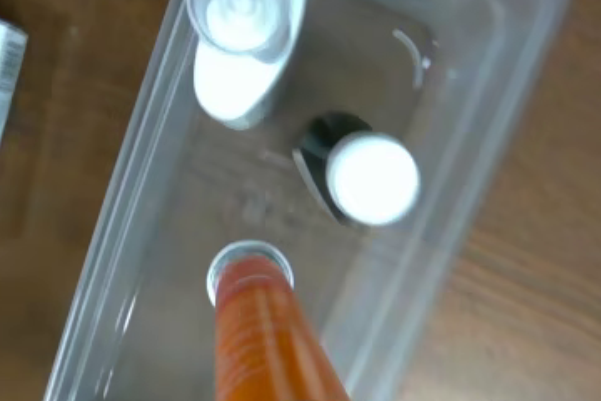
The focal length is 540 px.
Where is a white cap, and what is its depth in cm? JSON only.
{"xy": [371, 172], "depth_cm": 18.6}
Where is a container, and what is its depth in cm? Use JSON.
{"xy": [423, 44], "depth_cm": 28.9}
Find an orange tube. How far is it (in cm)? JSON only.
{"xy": [274, 373], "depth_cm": 10.0}
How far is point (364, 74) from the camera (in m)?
0.292
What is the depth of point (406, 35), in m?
0.288
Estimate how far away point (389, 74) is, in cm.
29.2
